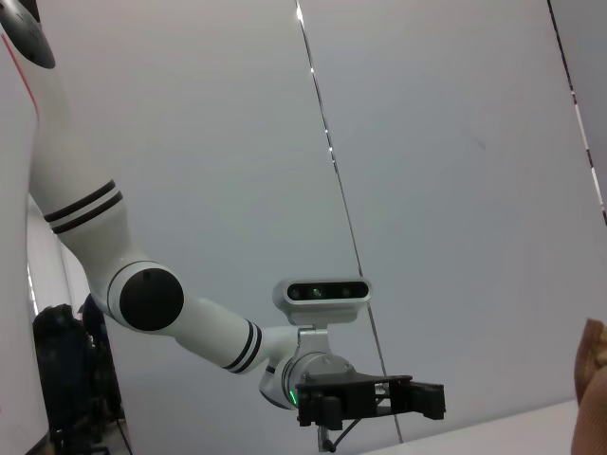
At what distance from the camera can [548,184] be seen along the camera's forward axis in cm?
94.9

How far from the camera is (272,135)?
34.36 inches

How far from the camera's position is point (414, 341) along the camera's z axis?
0.89 m

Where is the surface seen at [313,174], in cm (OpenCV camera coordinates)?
(0.5, -8.3, 88.0)

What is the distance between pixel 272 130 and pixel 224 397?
402 millimetres

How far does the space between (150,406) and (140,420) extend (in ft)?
0.07

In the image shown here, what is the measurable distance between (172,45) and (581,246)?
0.72 meters

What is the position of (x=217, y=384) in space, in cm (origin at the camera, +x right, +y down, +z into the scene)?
(-13.3, 22.5, 83.3)

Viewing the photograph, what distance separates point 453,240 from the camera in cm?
91.6

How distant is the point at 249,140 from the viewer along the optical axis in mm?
866

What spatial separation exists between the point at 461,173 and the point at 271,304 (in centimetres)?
36.9

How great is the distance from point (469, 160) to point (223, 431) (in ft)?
1.85

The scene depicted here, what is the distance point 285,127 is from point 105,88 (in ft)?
0.87

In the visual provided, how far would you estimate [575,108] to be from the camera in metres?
0.96

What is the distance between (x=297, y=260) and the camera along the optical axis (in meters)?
0.87

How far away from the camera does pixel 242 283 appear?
85.0 centimetres

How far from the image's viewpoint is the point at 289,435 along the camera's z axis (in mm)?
844

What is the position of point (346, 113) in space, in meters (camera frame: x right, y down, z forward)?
(0.057, -0.181, 0.899)
